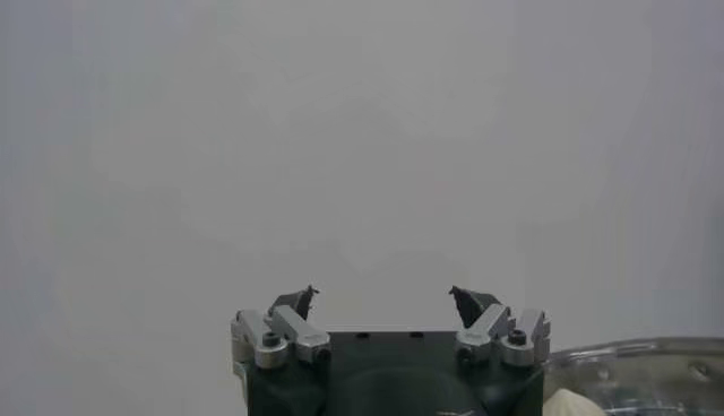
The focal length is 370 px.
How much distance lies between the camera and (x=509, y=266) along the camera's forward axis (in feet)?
2.298

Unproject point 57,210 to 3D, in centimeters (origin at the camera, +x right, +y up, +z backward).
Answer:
(-53.9, -0.2, -64.7)

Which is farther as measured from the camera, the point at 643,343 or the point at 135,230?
the point at 135,230

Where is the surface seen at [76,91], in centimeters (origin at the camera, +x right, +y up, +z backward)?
(-51.4, 21.2, -65.8)

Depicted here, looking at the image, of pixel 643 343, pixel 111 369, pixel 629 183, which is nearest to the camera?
pixel 643 343

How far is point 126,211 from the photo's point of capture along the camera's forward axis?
65.8cm

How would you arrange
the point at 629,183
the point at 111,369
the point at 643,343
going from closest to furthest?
1. the point at 643,343
2. the point at 111,369
3. the point at 629,183

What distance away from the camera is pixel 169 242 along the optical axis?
0.660 m

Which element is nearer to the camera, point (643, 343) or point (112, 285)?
point (643, 343)

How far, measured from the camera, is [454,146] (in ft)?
2.384

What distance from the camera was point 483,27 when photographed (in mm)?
738

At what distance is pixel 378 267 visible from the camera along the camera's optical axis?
686 millimetres

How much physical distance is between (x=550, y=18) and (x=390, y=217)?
524mm

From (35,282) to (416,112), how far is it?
0.744m

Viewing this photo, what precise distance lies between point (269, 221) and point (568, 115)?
2.078ft

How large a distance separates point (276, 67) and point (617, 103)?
70.2cm

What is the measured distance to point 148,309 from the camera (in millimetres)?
646

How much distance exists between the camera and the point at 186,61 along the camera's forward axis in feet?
2.222

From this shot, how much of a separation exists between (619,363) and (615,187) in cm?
44.9

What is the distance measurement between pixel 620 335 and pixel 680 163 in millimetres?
393

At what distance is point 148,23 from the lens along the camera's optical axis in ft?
2.197

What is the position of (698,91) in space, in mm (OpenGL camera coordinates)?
(736, 261, -811)

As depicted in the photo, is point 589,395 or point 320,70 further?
point 320,70
